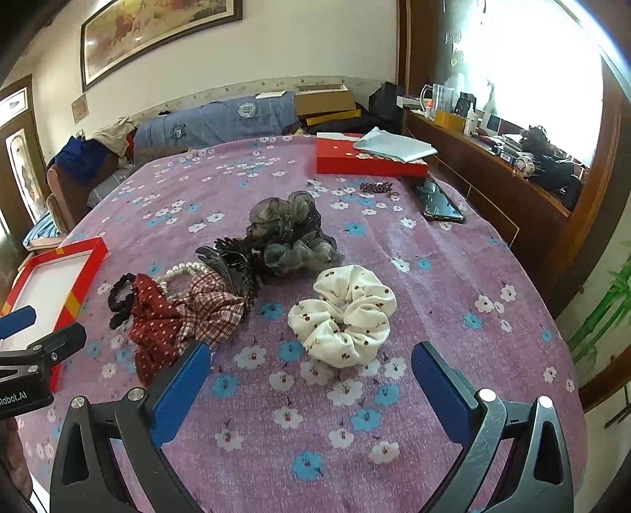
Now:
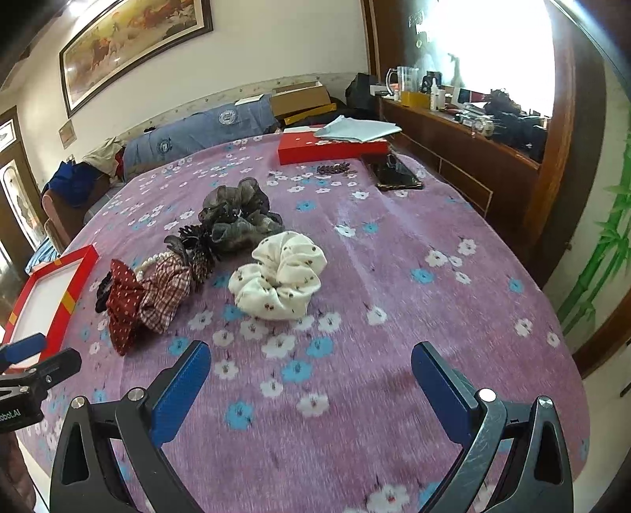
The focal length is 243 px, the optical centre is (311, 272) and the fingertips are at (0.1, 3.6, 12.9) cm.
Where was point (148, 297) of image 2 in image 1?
[187, 328]
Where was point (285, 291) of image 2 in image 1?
[358, 337]
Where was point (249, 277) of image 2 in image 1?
[318, 317]
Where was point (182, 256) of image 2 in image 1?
[221, 275]
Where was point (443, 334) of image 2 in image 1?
[489, 380]
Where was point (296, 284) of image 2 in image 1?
[367, 328]
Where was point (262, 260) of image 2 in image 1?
[325, 295]
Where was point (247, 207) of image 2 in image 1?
[301, 227]
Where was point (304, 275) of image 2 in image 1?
[377, 320]
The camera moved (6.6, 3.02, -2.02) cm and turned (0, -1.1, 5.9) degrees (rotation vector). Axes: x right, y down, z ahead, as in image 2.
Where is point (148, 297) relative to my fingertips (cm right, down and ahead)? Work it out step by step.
Same point in image 1: (187, 328)
Lens distortion: too large to triangulate
Estimated depth ≈ 19.2 cm
Right of the camera ≈ -15.6 cm
Down from the camera ≈ 2.4 cm
Offset = (right, down, depth) - fingertips = (-15.6, 2.4, 19.2) - (0.1, 3.6, 12.9) = (-15.7, -1.2, 6.3) cm
Between the fingers? no
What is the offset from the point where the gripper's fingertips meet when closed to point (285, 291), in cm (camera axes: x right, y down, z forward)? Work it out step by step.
Same point in image 1: (358, 337)
Lens distortion: small
Corrected for the turn = (358, 337) rotated by (0, 1.1, -5.9) degrees = (369, 332)
Disparity in x = 369 - 285 = 84 px
Pixels from centre = 369 - 311 = 58 px
Depth = (focal length × move right - pixels from centre × move ahead) / disparity = (243 × 6.6 - 58 × (-2.02)) / 84 = (1603.8 - (-117.16)) / 84 = 1720.96 / 84 = 20.5 cm
Right of the camera = (x - centre x) × depth / focal length = (285 - 311) × 20.5 / 243 = -2.2 cm
Down from the camera = (y - centre y) × depth / focal length = (291 - 272) × 20.5 / 243 = 1.6 cm
Offset = (right, down, depth) - fingertips = (-2.2, 1.6, 20.5) - (0.1, 3.6, 12.9) = (-2.3, -2.0, 7.6) cm
Between the fingers? no
